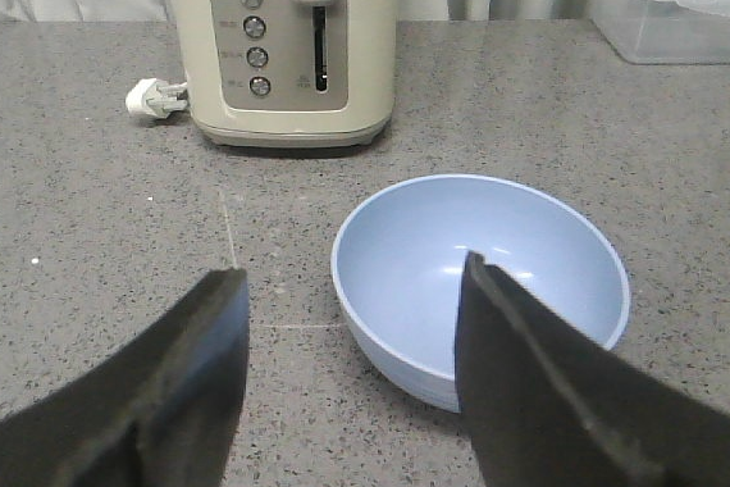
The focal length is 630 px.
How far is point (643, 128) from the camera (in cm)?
49.0
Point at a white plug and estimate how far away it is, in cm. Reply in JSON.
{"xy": [153, 99], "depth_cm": 47.9}
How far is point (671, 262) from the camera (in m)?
0.372
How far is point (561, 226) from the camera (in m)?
0.326
